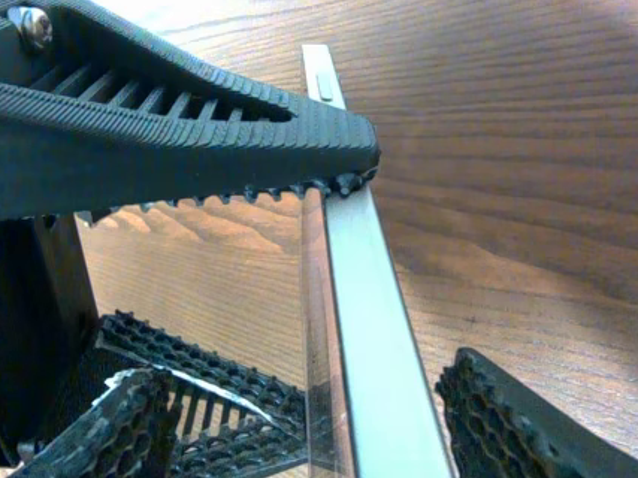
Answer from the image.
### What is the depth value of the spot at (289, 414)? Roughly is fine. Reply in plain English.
Seen from the camera, the spot at (289, 414) lies at a depth of 13 cm.

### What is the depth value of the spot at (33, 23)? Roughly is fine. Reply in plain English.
Seen from the camera, the spot at (33, 23) lies at a depth of 8 cm.

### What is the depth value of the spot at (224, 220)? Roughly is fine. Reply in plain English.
Seen from the camera, the spot at (224, 220) lies at a depth of 35 cm.

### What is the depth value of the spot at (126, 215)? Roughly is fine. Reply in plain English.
Seen from the camera, the spot at (126, 215) lies at a depth of 44 cm.

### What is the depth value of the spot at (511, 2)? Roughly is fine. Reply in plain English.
Seen from the camera, the spot at (511, 2) lies at a depth of 26 cm.

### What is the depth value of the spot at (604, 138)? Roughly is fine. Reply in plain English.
Seen from the camera, the spot at (604, 138) lies at a depth of 21 cm.

